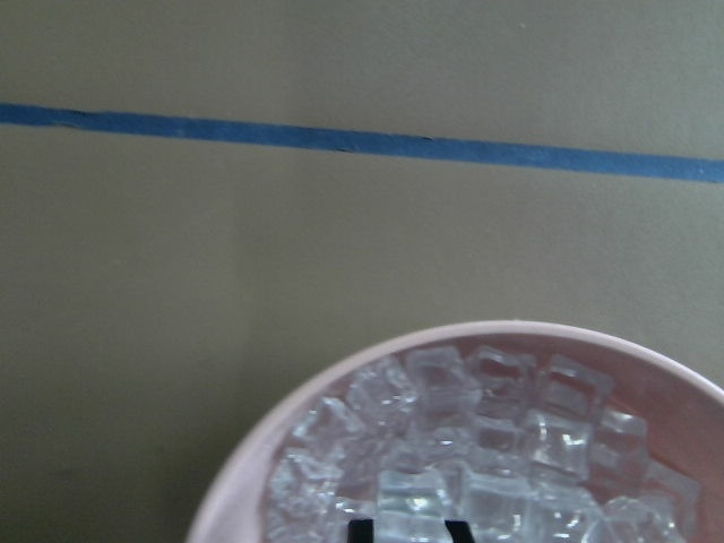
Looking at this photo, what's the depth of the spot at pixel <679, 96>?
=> 239 millimetres.
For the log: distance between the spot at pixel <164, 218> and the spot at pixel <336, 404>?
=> 130 millimetres.
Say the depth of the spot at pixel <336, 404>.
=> 189 millimetres.
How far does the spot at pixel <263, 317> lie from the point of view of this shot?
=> 251 millimetres.
